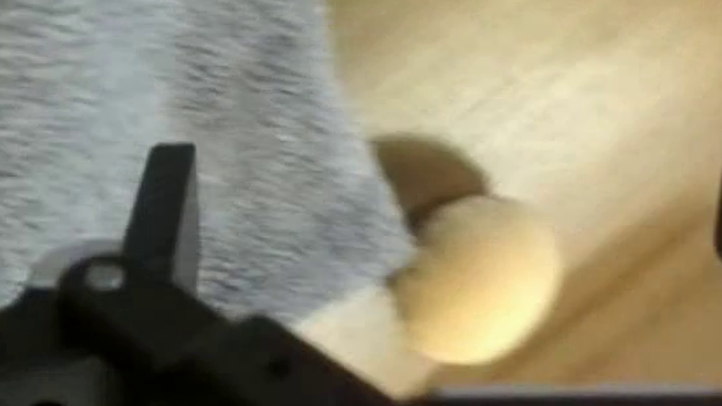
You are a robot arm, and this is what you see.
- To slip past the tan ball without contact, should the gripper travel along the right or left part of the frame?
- left
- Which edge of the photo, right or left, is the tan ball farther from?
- left
